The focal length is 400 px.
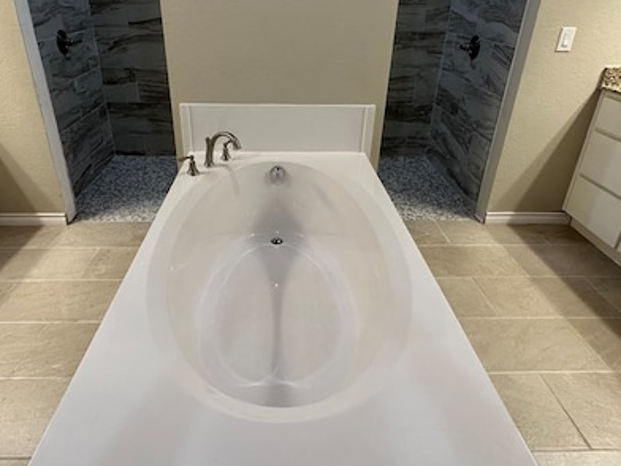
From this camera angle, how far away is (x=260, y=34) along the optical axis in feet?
5.88

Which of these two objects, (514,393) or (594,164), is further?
(594,164)

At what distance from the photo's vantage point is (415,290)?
3.76 ft

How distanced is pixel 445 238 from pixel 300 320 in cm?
112

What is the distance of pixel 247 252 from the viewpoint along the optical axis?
1.94 meters

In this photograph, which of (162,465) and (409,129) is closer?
(162,465)

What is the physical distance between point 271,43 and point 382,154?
5.88 ft

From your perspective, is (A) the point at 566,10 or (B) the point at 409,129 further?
(B) the point at 409,129

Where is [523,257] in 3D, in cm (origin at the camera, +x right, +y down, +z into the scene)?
(112, 11, 225)

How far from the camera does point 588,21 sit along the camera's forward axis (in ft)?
6.31

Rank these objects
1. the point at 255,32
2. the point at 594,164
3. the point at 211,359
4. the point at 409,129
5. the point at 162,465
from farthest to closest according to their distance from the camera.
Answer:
the point at 409,129, the point at 594,164, the point at 255,32, the point at 211,359, the point at 162,465

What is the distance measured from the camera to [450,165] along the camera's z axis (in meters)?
2.98

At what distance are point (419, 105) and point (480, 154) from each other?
924 millimetres

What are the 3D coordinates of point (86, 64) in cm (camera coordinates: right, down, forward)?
(-163, -122, 264)

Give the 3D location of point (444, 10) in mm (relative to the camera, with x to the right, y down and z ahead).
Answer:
(979, -1655, 2845)

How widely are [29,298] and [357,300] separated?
1469 millimetres

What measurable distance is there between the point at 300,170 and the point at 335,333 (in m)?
0.77

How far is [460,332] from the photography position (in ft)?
3.41

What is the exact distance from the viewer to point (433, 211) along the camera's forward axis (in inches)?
103

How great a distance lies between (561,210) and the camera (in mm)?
2527

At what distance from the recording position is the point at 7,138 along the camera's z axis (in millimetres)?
2001

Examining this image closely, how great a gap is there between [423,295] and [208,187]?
98cm

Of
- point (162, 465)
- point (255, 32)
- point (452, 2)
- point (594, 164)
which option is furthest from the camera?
point (452, 2)
